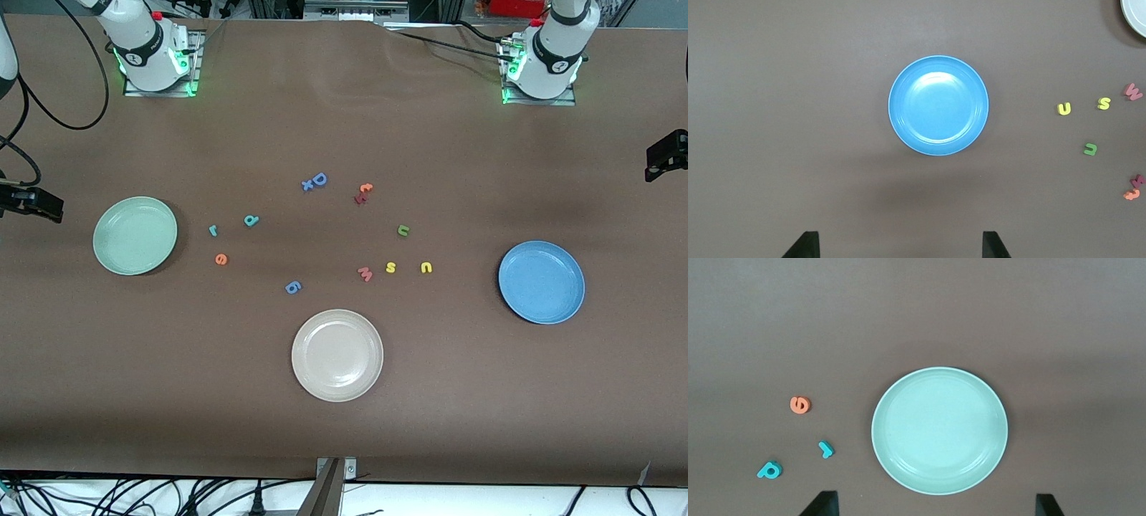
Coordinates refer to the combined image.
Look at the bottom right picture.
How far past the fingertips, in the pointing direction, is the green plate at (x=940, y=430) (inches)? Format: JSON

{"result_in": 13.5}

